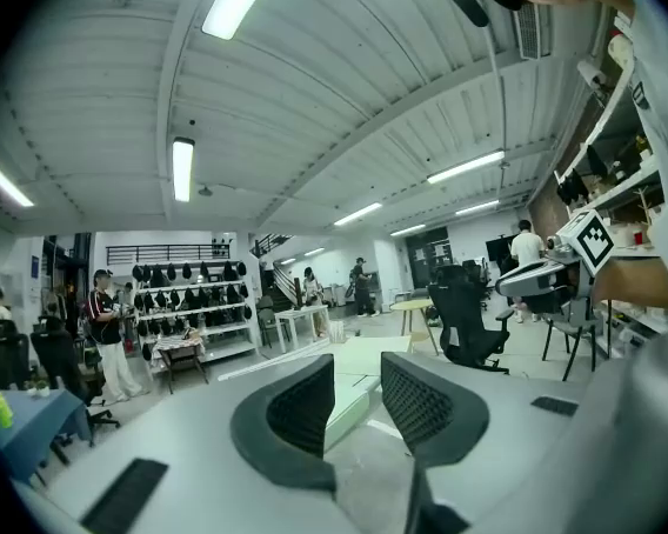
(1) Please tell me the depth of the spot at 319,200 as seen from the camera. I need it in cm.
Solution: Approximately 365.9 cm.
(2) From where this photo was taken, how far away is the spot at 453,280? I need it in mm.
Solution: Approximately 1175 mm.
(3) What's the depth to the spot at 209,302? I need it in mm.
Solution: Approximately 2865 mm.
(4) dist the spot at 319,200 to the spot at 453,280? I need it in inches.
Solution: Approximately 124.4 in.
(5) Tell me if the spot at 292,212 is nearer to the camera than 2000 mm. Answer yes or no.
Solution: No.
